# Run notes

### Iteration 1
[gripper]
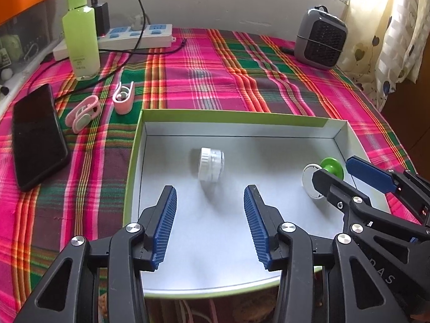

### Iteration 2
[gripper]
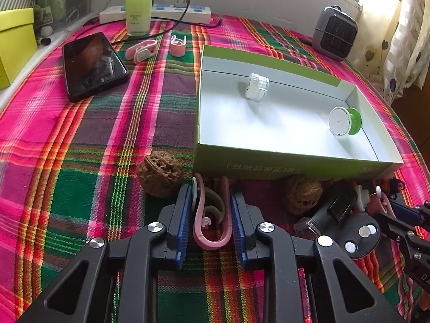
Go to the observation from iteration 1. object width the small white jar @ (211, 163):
20 mm
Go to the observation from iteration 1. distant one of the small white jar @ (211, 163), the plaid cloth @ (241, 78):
The plaid cloth
